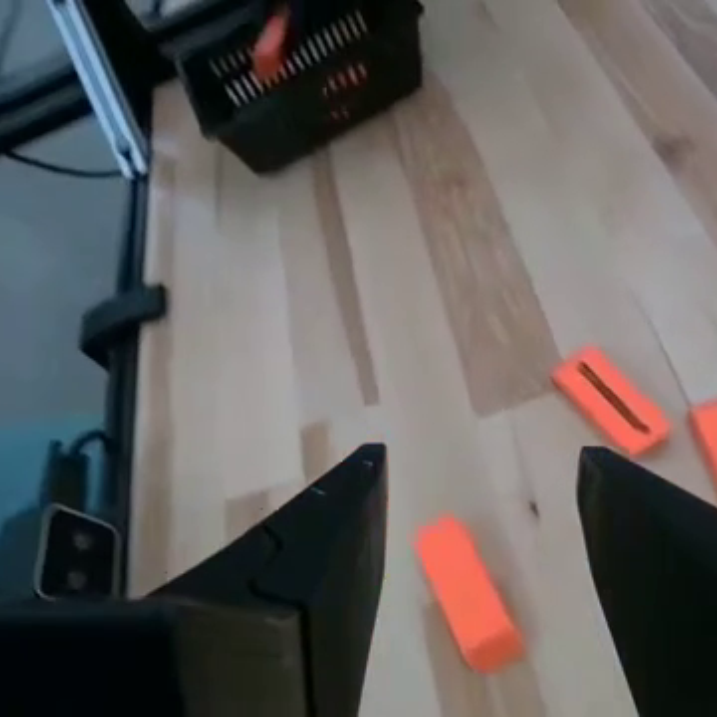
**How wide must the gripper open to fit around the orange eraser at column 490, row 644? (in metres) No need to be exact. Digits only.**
0.02

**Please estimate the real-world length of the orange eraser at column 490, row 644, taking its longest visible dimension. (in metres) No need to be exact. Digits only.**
0.06

